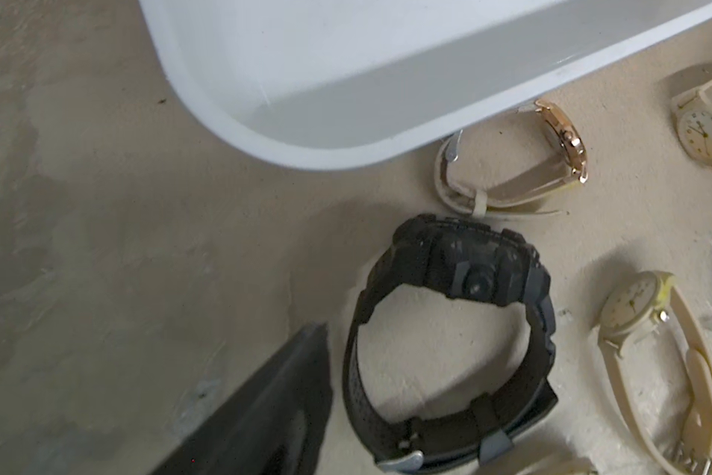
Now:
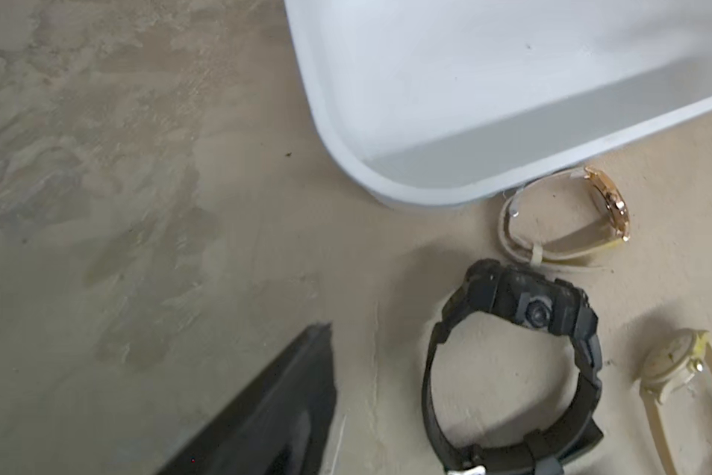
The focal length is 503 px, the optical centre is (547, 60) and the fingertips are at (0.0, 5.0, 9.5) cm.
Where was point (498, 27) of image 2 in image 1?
out of view
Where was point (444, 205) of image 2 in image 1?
[355, 167]
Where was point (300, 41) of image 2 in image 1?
out of view
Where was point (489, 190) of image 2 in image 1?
[416, 143]
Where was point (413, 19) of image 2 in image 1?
out of view
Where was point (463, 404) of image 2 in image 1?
[398, 375]
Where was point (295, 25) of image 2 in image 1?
out of view
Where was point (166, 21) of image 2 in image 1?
out of view
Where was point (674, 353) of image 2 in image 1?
[636, 300]
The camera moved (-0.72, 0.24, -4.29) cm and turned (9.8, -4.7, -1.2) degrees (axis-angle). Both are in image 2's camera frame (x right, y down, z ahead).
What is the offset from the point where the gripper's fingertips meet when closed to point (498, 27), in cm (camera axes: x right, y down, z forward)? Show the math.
Same point in image 1: out of view, so can't triangulate
Depth ≈ 29.6 cm
Right of the camera = (x - centre x) · depth / focal length = (498 - 547) · 29.6 / 503 = -2.9 cm
Down from the camera = (y - centre y) · depth / focal length = (27 - 60) · 29.6 / 503 = -1.9 cm
From the fingertips = (right, down, depth) - fingertips = (-2.9, -1.9, 29.6) - (0.0, 5.0, 9.5) = (-2.9, -6.9, 20.1) cm
Between the fingers? no
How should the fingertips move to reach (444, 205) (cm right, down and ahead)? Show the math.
Same point in image 1: (355, 167)
Lens distortion: small
With the camera's turn undone = (355, 167) rotated by (-9.8, 4.7, 1.2) degrees = (389, 253)
Shift in x = 389 - 444 = -55 px
Pixels from centre = 389 - 547 = -158 px
Depth = (focal length · move right - pixels from centre · move ahead) / shift = (503 · (-0.72) - (-158) · (-4.29)) / (-55) = (-362.16 - 677.82) / (-55) = -1039.98 / (-55) = 18.9 cm
Right of the camera ≈ -3.9 cm
Down from the camera ≈ 5.1 cm
From the fingertips = (right, down, depth) - fingertips = (-3.9, 5.1, 18.9) - (0.0, 5.0, 9.5) = (-3.9, 0.1, 9.4) cm
Between the fingers? no
